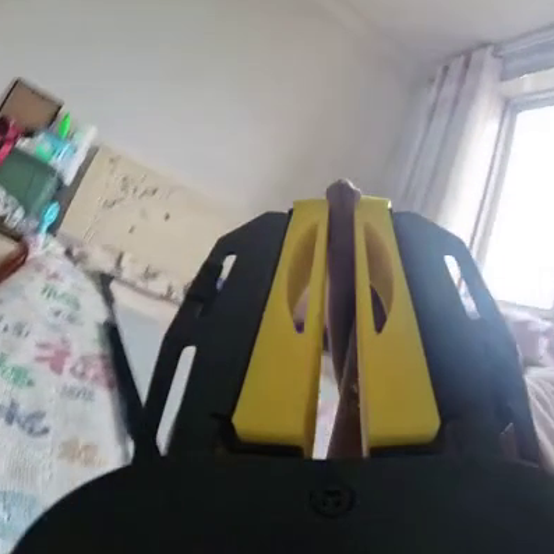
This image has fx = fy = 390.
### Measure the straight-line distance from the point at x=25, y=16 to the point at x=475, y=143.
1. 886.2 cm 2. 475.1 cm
2.

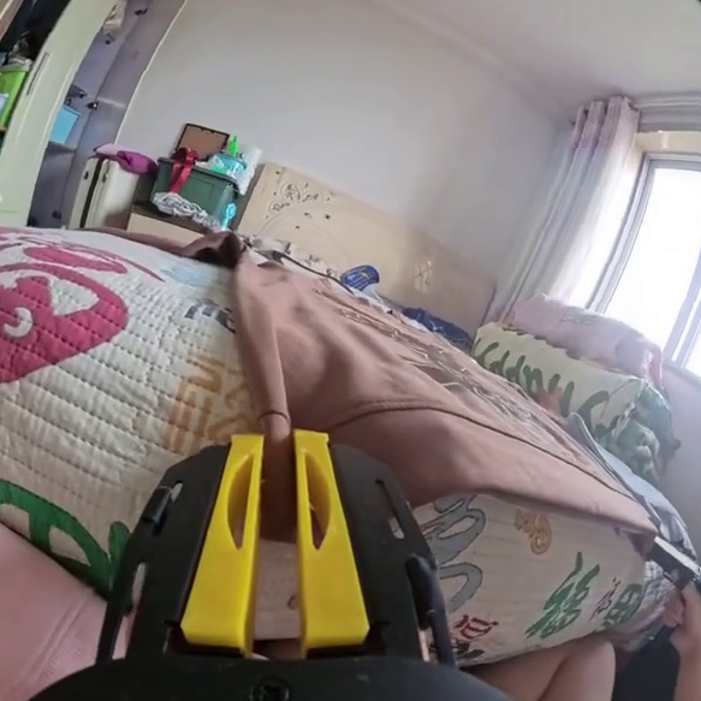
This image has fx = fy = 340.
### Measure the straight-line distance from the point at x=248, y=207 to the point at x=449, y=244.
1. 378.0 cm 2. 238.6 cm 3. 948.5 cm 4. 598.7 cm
2.

